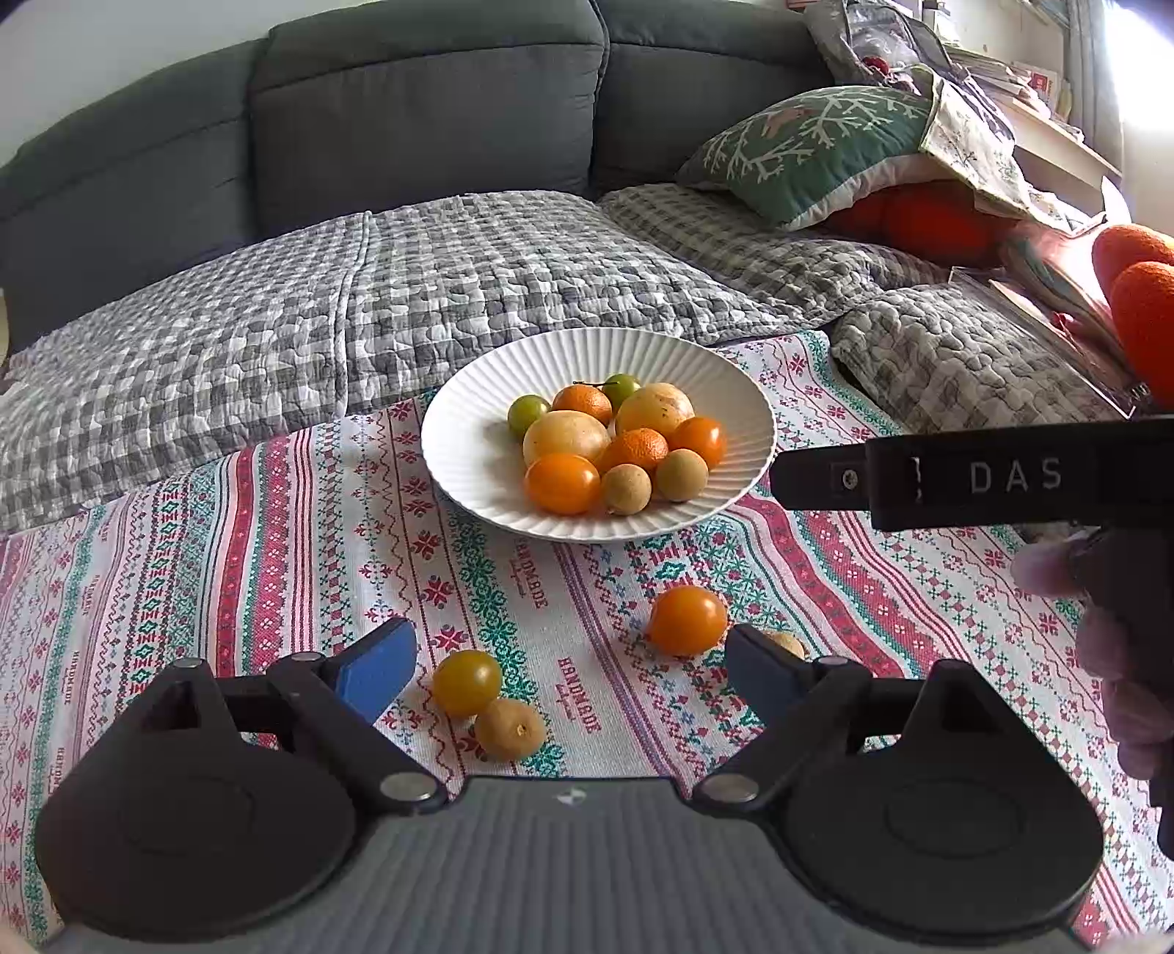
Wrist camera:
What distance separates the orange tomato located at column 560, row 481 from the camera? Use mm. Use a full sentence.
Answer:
From the lens, the orange tomato located at column 560, row 481 is about 276 mm away.
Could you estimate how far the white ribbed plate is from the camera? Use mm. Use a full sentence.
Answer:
In this image, the depth of the white ribbed plate is roughly 329 mm.
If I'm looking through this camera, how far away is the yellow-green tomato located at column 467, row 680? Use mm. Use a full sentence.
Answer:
Seen from the camera, the yellow-green tomato located at column 467, row 680 lies at a depth of 222 mm.
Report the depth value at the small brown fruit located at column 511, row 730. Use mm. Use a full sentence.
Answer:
The distance between the camera and the small brown fruit located at column 511, row 730 comes out to 205 mm.
